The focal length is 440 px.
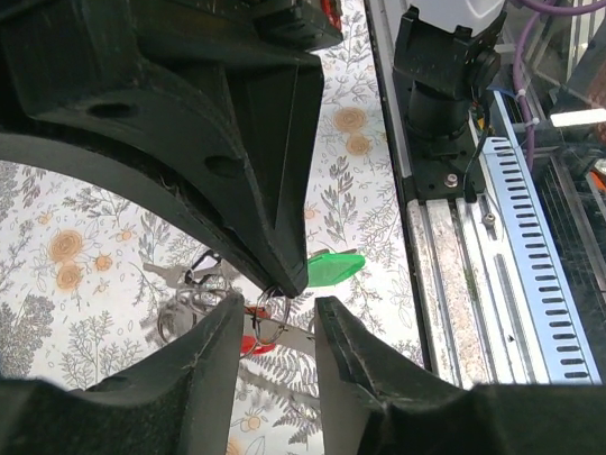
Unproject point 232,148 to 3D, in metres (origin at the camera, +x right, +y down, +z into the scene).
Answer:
(-0.014, -0.016, 0.089)

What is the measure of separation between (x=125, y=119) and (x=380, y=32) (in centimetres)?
59.7

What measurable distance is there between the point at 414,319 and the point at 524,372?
0.099 metres

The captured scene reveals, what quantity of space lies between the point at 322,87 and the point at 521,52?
497mm

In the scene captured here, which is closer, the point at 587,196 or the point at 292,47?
the point at 292,47

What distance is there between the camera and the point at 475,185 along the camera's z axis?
0.456 meters

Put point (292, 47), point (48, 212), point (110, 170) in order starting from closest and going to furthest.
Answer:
point (110, 170) < point (292, 47) < point (48, 212)

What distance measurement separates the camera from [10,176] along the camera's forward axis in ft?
1.745

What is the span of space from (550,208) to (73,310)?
0.494 m

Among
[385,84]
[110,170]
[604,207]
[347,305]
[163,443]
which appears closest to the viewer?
[163,443]

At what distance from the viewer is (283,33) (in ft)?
0.341

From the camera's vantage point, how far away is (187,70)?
0.083 meters

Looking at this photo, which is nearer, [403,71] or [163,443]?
[163,443]

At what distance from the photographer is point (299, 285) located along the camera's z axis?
0.153 m

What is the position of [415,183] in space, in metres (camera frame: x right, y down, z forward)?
(0.117, -0.045, 0.463)

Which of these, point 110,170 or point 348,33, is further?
point 348,33

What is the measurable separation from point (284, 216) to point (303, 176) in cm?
1.7

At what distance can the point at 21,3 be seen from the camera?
0.054 m

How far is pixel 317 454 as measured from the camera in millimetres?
348

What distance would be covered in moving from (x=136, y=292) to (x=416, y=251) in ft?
0.937

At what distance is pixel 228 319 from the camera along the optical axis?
0.113 m

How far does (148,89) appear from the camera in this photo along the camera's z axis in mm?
61

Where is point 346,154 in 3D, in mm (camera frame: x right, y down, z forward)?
(48, -82, 501)
